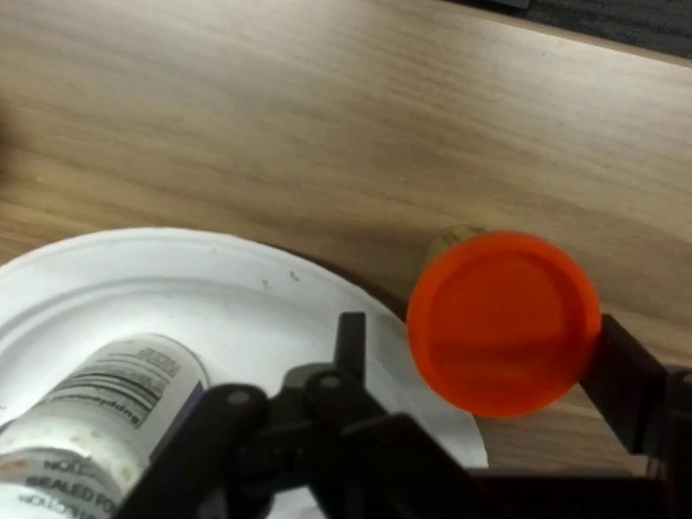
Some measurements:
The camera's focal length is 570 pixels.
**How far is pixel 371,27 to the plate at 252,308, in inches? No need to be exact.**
4 in

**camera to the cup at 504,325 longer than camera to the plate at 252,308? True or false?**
false

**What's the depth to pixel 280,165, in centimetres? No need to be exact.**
20 cm

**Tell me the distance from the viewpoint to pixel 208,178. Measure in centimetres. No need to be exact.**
20 cm

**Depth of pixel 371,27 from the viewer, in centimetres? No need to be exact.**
18 cm

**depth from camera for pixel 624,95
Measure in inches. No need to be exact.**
7 in

